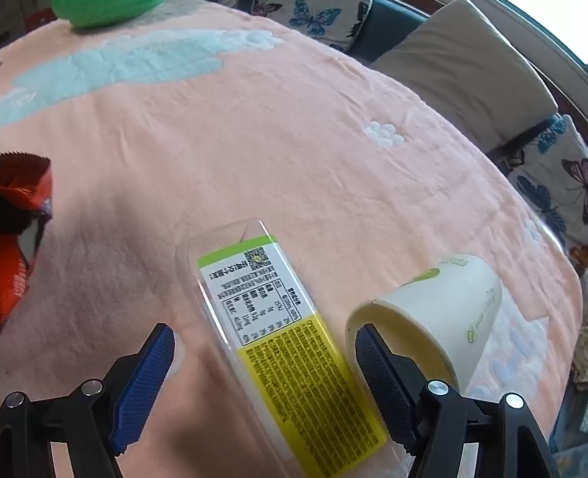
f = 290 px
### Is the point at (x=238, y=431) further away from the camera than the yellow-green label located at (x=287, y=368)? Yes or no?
Yes.

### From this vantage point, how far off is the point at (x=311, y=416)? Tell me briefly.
Estimated at 3.4 inches.

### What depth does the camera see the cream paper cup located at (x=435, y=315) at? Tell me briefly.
4.3 inches or so.

